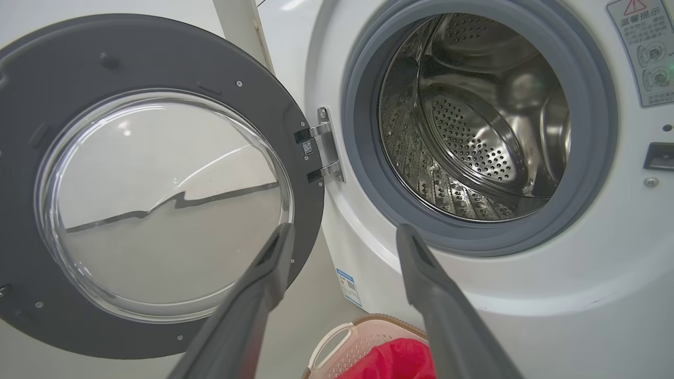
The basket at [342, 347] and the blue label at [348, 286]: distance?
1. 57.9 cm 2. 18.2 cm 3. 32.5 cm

2

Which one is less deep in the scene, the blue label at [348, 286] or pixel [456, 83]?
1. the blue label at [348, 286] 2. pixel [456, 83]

2

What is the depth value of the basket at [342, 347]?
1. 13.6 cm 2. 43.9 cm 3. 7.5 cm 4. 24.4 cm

2

